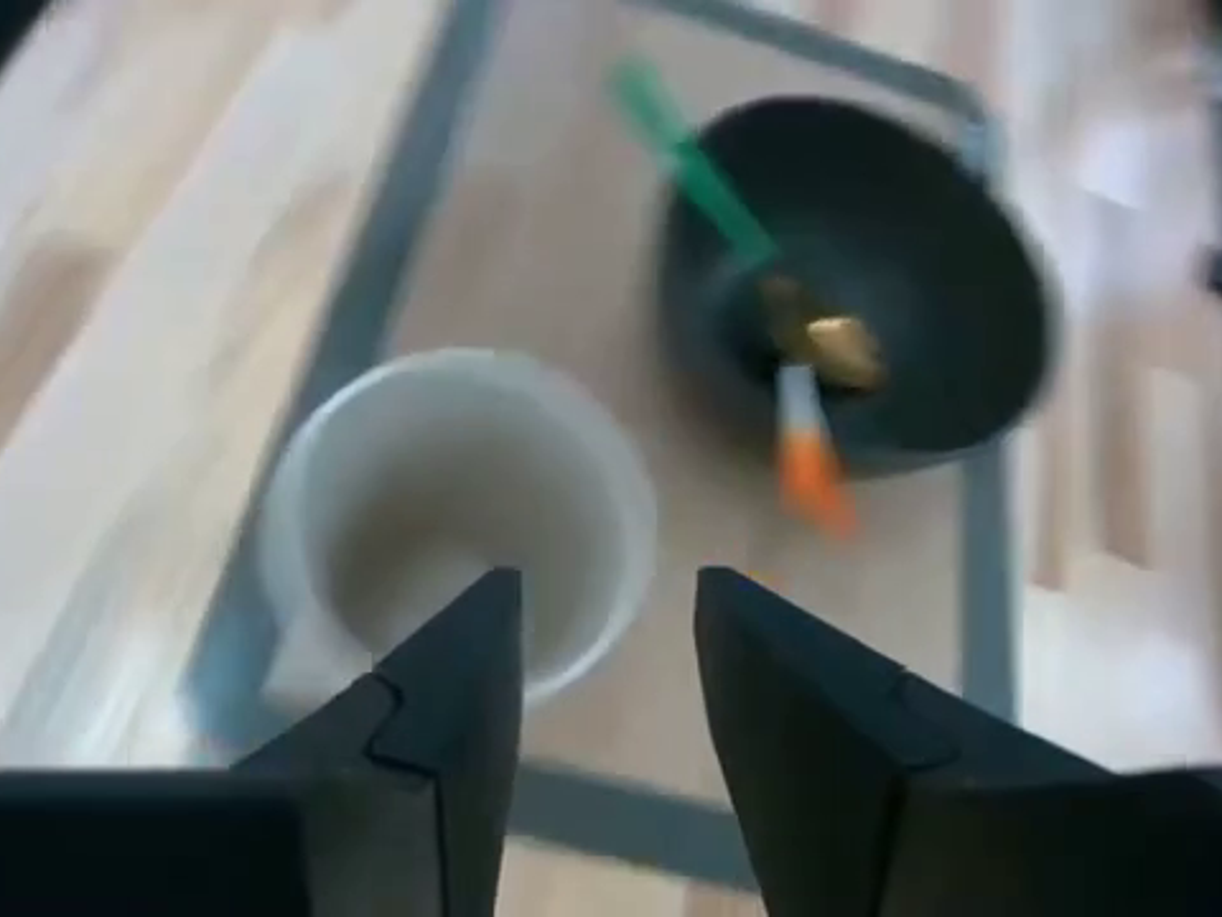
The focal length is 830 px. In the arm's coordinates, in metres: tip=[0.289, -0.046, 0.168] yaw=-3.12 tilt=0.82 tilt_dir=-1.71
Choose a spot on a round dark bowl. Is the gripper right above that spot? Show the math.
Round dark bowl: pixel (899, 243)
Going straight down, the gripper lands at: (476, 770)
Error right in the image: about 0.166 m
Error up in the image: about 0.207 m
Image right, in the arm's axes = (cos(yaw), sin(yaw)) = (cos(-3.12), sin(-3.12)) = (-1.000, -0.022)
Image up, in the arm's axes = (-sin(yaw), cos(yaw)) = (0.022, -1.000)
Move = error right * image right + error up * image up = 0.166 * (-1.000, -0.022) + 0.207 * (0.022, -1.000) = (-0.161, -0.211) m
Target = tip + move = (0.289, -0.046) + (-0.161, -0.211) = (0.128, -0.257) m
Length of the move = sqrt((-0.161)^2 + (-0.211)^2) = 0.265 m
Lined up (within 0.02 m)? 0.265 >= 0.02, so no
